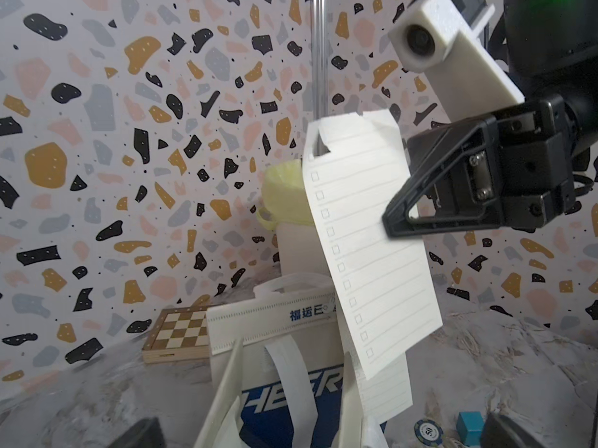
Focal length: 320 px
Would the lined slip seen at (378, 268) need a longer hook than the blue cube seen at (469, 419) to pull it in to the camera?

no

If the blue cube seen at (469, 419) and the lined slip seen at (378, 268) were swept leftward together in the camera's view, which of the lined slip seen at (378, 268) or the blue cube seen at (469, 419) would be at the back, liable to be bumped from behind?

the blue cube

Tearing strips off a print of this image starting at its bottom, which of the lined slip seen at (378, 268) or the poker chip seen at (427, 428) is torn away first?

the poker chip

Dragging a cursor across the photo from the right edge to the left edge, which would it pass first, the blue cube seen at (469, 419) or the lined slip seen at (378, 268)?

the blue cube

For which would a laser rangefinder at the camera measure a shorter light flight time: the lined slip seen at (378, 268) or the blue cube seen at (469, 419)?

the lined slip

